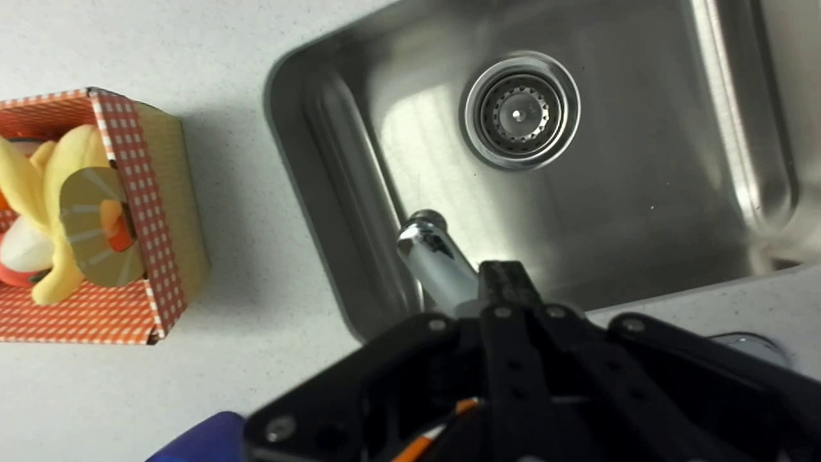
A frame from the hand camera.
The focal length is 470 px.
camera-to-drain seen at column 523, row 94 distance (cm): 49.4
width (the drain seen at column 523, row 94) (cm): 11.9
